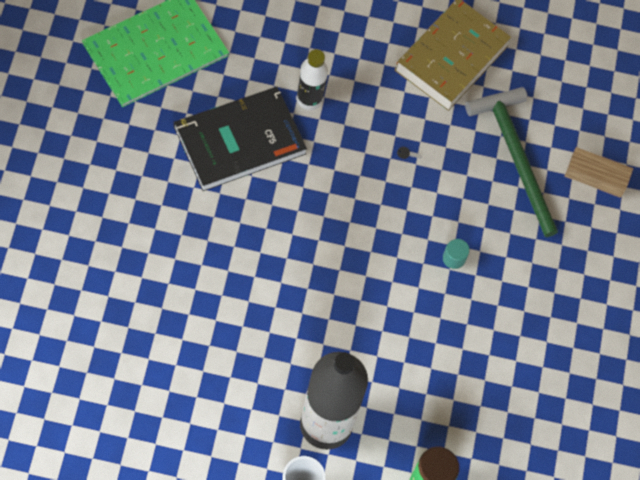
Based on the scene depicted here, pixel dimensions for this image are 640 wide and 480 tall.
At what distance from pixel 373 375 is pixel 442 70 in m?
0.591

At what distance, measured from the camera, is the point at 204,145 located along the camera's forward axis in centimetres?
287.0

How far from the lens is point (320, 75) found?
9.312ft

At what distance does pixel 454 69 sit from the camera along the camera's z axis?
296.2cm

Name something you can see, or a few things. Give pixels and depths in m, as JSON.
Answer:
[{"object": "book", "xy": [452, 54], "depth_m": 2.974}, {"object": "cylinder", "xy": [456, 254], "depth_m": 2.806}]

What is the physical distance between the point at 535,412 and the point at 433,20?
773 mm

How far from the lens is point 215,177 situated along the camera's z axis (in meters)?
2.847

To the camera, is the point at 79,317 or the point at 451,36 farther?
the point at 451,36

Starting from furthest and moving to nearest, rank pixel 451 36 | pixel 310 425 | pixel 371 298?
pixel 451 36
pixel 371 298
pixel 310 425

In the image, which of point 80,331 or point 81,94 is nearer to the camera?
point 80,331

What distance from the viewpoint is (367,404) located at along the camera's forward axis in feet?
8.942

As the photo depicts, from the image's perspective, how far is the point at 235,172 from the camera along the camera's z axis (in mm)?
2854

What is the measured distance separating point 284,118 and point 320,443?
0.603 metres

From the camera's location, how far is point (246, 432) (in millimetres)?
2688

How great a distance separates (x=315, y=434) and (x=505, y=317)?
1.357ft

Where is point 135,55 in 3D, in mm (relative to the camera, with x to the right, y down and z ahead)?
(-333, -333, 2942)

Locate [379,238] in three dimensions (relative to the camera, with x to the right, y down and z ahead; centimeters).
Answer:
(10.4, -0.3, 285.0)

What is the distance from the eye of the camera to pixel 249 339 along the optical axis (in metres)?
2.754
